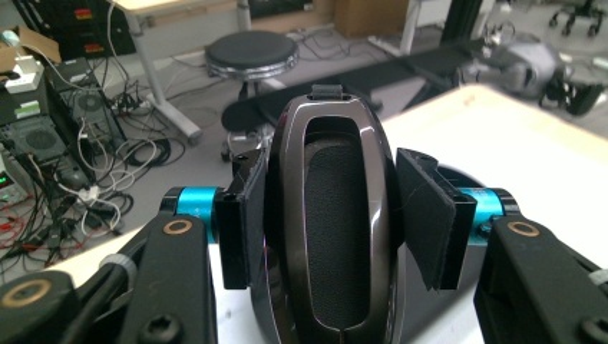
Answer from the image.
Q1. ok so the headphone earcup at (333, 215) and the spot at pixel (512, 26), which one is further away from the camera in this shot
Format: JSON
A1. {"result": "spot at pixel (512, 26)"}

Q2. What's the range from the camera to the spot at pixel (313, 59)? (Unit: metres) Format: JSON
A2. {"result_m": 2.224}

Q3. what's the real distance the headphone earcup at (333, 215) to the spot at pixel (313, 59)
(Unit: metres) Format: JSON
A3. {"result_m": 2.285}

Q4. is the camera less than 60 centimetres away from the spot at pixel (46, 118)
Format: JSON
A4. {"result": false}

